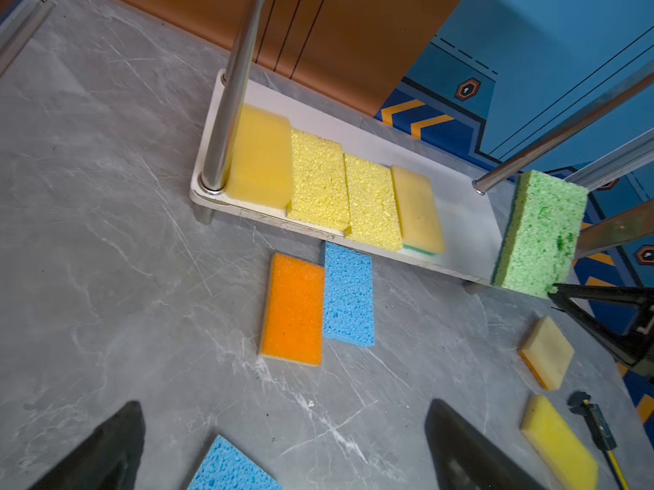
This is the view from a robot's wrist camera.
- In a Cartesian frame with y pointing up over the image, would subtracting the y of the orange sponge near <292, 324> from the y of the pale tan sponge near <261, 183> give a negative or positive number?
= positive
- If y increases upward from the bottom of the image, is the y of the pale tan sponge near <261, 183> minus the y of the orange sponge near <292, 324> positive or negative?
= positive
